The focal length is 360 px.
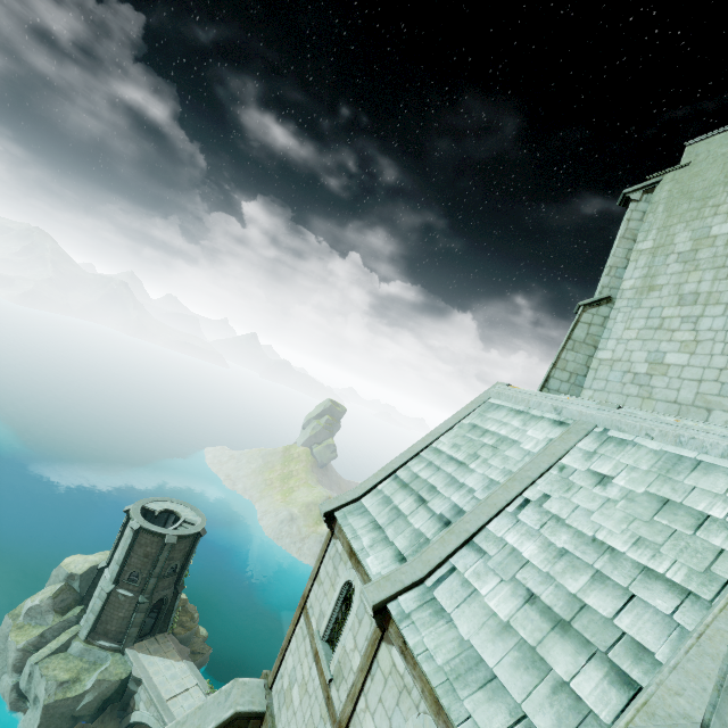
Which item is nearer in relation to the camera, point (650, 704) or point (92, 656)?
point (650, 704)

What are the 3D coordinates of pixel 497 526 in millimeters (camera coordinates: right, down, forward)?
(2920, 3542, 7953)

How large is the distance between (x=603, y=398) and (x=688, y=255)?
15.7ft

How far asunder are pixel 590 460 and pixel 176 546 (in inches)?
1424

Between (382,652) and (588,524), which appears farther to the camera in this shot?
(382,652)

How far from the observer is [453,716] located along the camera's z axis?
5.24m

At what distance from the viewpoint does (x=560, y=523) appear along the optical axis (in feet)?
23.9

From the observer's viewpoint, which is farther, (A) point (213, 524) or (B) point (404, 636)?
(A) point (213, 524)

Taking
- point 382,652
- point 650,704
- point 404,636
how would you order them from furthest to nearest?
point 382,652
point 404,636
point 650,704

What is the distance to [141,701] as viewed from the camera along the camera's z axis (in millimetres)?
28625

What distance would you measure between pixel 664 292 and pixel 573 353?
296 cm

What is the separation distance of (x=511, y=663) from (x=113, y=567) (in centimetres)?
3881

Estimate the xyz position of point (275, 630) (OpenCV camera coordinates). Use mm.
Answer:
(-13161, 39824, 54344)

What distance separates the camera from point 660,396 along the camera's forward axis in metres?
9.95

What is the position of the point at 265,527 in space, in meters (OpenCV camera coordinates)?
(-19.18, 31.81, 70.94)

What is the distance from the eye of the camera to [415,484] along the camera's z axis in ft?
34.9

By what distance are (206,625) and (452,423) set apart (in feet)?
189

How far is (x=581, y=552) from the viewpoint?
21.5ft

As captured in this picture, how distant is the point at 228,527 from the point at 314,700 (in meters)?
73.9

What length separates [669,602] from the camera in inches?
209

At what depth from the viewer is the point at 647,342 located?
424 inches

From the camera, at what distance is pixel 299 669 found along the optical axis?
1010 cm

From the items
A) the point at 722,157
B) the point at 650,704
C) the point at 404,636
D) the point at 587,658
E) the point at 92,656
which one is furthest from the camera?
the point at 92,656
